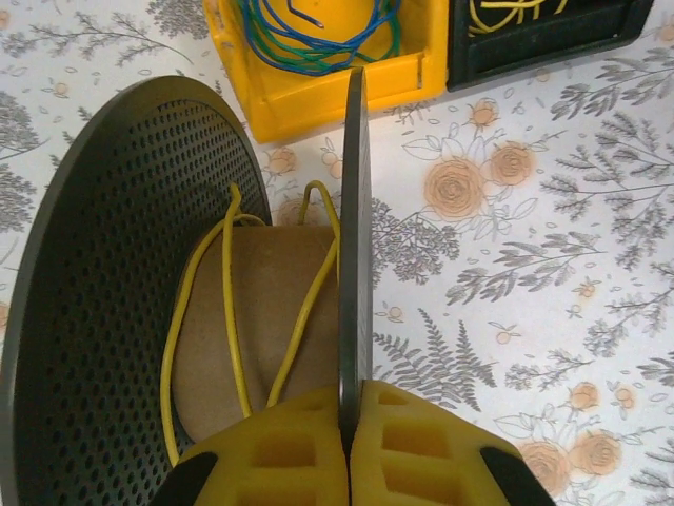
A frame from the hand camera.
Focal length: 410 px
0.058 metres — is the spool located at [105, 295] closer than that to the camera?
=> No
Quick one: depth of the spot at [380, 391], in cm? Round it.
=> 8 centimetres
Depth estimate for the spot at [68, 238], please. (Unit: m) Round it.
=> 0.10 metres
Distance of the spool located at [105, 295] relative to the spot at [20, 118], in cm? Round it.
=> 25 centimetres
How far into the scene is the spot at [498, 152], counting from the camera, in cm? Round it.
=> 27 centimetres
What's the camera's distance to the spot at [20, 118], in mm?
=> 280 millimetres
